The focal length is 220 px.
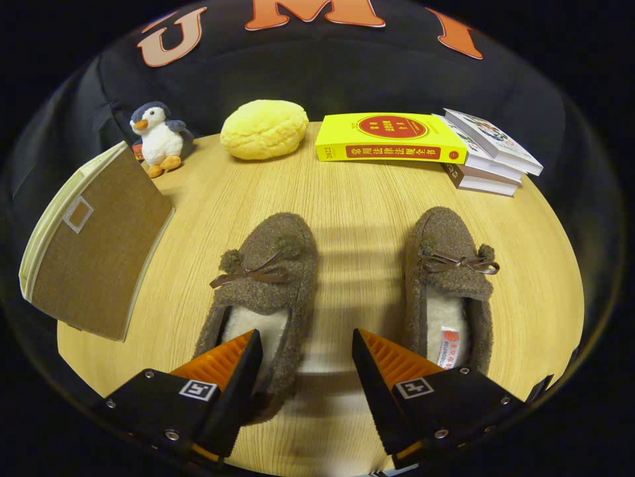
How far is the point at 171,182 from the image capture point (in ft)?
1.277

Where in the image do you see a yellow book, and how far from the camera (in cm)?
(391, 137), 32.0 cm

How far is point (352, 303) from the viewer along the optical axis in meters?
0.213

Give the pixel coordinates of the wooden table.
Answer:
[354,192]

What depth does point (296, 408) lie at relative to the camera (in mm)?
145

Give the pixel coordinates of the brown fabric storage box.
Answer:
[96,255]

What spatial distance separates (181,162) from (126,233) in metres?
0.324

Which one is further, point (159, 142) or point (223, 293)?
point (159, 142)

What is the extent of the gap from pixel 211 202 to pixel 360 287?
0.913 ft

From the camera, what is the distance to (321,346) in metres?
0.187

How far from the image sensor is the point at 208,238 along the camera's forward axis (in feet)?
0.918

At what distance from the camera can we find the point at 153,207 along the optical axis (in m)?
0.268

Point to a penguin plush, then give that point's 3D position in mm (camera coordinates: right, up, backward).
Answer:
(159,138), at (-358, 273, -350)

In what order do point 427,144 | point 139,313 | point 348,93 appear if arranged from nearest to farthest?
1. point 139,313
2. point 427,144
3. point 348,93

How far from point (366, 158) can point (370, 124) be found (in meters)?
0.105

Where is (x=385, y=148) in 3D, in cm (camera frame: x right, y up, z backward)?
(11.5, 17.2, -32.2)

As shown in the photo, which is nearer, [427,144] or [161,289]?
[161,289]

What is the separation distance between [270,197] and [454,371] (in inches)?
12.75

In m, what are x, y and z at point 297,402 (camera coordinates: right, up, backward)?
(-0.016, -0.179, -0.150)

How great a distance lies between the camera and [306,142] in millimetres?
413

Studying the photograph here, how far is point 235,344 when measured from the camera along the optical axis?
0.385 feet

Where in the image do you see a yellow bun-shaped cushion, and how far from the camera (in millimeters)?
(264, 128), 312 millimeters
